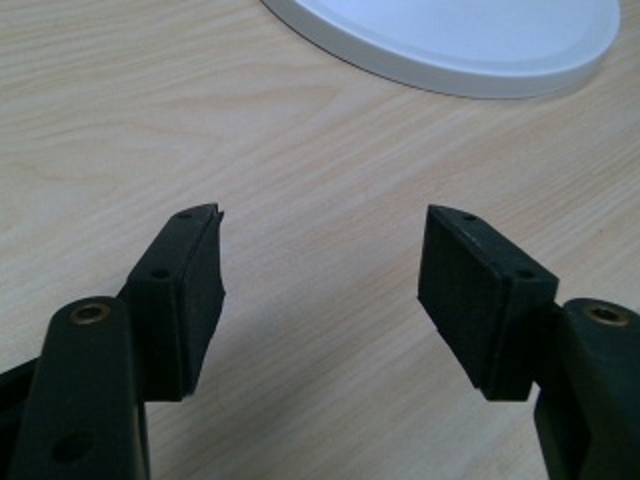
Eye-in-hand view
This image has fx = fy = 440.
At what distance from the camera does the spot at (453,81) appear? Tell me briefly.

The camera is separated from the spot at (453,81) by 18.8cm.

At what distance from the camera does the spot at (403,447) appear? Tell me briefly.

The camera is separated from the spot at (403,447) by 11.5cm.

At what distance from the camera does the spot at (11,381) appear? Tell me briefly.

The camera is separated from the spot at (11,381) by 6.5cm.

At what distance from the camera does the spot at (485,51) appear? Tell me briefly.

The camera is separated from the spot at (485,51) by 19.8cm.

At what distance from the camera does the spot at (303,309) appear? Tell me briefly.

The camera is separated from the spot at (303,309) by 12.9cm.

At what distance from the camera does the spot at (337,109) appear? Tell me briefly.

The camera is separated from the spot at (337,109) by 17.5cm.

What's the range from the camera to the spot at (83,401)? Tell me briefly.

Seen from the camera, the spot at (83,401) lies at a depth of 5.3cm.

